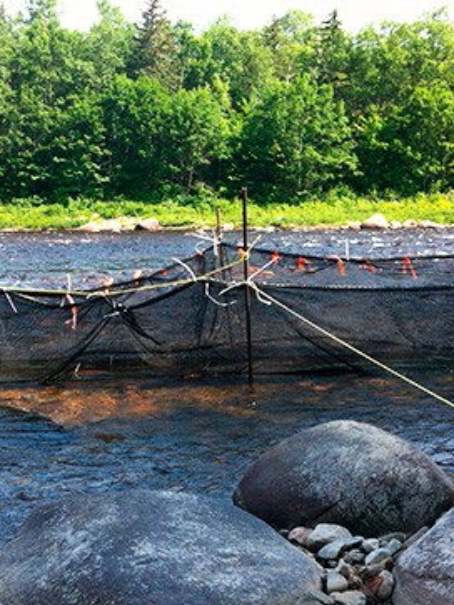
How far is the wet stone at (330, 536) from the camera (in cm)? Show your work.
Endpoints: (305, 544), (347, 529)
Real span ~ 33.1 cm
Apparent span = sqrt((347 - 305)**2 + (544 - 529)**2) = 45 px
Focal length ~ 840 px
Depth = focal length * real span / apparent span = 840 * 33.1 / 45 = 617.9 cm
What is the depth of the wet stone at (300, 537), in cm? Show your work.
Endpoints: (288, 531), (307, 539)
Real span ~ 15.7 cm
Apparent span = sqrt((307 - 288)**2 + (539 - 531)**2) = 21 px
Depth = focal length * real span / apparent span = 840 * 15.7 / 21 = 628.0 cm
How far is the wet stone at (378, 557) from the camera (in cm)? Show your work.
Endpoints: (365, 560), (389, 552)
Real span ~ 17.8 cm
Apparent span = sqrt((389 - 365)**2 + (560 - 552)**2) = 25 px
Depth = focal length * real span / apparent span = 840 * 17.8 / 25 = 598.1 cm
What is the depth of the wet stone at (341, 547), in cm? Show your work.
Endpoints: (320, 559), (357, 536)
Real span ~ 31.1 cm
Apparent span = sqrt((357 - 320)**2 + (559 - 536)**2) = 44 px
Depth = focal length * real span / apparent span = 840 * 31.1 / 44 = 593.7 cm
